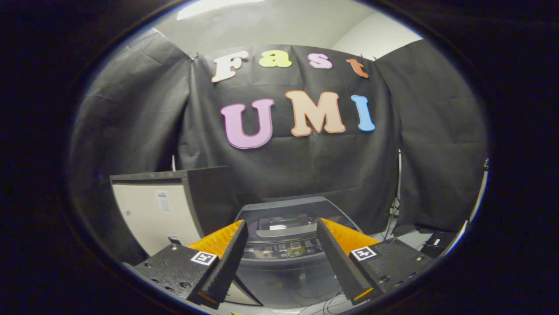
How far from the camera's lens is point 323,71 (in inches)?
29.58

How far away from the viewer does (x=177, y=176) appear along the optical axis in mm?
223

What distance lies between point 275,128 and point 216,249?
70.7 centimetres

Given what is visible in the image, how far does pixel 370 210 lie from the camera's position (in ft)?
2.603

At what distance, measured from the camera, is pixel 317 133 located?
29.30 inches

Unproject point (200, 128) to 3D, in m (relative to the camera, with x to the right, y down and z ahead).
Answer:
(-0.456, -0.221, 0.688)

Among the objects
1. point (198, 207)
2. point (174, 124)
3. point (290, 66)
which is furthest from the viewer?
point (290, 66)

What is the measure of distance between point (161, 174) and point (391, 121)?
1274 mm

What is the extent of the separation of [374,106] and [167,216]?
122.2cm

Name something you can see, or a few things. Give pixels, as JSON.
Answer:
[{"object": "pale cabinet", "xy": [153, 214]}, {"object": "dark box", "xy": [439, 243]}, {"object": "black cloth wall", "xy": [131, 122]}, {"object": "washing machine", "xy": [286, 253]}]

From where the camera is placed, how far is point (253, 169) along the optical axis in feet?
2.384

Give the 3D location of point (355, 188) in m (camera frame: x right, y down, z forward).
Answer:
(0.440, 0.175, 0.773)

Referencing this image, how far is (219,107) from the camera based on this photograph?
70.9 centimetres

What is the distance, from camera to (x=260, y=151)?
728 millimetres

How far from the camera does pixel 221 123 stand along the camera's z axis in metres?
0.712

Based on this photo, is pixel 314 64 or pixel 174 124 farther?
pixel 314 64

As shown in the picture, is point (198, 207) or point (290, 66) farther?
point (290, 66)

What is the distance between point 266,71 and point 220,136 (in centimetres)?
55.6
